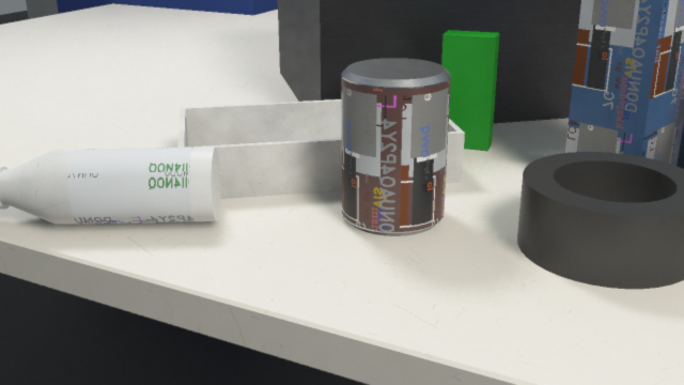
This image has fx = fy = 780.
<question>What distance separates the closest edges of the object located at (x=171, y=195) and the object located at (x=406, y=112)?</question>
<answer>0.090 m</answer>
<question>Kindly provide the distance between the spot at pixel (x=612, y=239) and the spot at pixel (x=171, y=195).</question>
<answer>0.286 m</answer>
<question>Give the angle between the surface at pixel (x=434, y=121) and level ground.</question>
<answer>90 degrees</answer>
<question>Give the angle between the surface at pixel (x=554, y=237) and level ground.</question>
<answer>90 degrees</answer>
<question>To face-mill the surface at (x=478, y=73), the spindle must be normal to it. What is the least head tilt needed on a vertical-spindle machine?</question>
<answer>90 degrees</answer>
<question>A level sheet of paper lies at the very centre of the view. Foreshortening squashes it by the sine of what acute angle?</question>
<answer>22 degrees</answer>
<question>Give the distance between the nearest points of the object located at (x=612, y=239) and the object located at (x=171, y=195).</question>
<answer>0.208 m</answer>
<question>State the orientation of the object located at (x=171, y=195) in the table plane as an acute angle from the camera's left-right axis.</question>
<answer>2 degrees</answer>
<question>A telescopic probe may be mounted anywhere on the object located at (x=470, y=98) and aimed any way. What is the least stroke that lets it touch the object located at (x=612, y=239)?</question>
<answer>0.147 m</answer>
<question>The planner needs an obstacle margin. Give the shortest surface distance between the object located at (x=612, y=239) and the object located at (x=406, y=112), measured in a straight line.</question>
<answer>0.054 m</answer>
